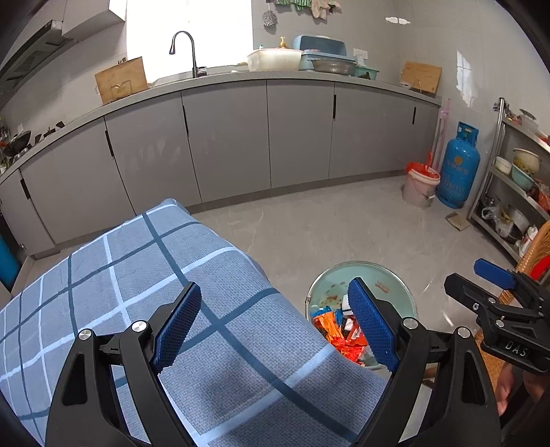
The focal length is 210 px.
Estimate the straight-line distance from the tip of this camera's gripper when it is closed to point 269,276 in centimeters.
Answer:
77.5

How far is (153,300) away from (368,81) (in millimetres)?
1459

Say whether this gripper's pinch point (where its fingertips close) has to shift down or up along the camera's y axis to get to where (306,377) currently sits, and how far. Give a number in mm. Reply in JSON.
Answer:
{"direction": "down", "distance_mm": 116}

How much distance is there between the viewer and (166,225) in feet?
1.23

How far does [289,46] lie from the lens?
112.6 centimetres

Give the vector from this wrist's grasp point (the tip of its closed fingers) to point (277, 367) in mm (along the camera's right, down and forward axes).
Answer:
(5, 110, 51)

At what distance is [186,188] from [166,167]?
17.3 cm

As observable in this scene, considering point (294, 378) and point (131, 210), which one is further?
point (131, 210)

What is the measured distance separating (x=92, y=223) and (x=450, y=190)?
251.4cm

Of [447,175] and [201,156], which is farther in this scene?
[447,175]

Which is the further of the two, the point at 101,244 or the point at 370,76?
the point at 370,76

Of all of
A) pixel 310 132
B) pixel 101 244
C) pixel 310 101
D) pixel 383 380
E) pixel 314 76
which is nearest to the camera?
pixel 383 380

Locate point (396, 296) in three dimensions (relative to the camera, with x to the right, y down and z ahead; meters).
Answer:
(0.256, 0.146, 0.371)

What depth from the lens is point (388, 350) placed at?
62mm

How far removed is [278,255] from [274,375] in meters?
0.81

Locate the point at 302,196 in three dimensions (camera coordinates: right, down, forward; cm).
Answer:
(19.1, -18.9, 135.7)

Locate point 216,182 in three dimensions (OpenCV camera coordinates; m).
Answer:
(-0.318, -0.241, 1.148)

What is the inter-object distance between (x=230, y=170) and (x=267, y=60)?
0.64 metres

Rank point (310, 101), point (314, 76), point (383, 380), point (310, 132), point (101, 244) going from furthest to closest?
point (310, 132) → point (310, 101) → point (314, 76) → point (101, 244) → point (383, 380)

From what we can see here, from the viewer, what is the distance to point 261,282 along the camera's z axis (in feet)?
0.89

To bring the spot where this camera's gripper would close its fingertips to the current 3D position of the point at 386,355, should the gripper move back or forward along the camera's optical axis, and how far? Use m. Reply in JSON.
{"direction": "back", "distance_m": 0.068}

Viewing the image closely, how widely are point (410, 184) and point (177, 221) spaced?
4.637 feet

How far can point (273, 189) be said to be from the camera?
4.277ft

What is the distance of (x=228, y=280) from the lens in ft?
0.90

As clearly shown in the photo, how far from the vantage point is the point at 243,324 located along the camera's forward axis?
0.734 feet

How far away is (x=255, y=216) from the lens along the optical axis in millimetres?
1206

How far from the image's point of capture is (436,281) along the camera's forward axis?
780mm
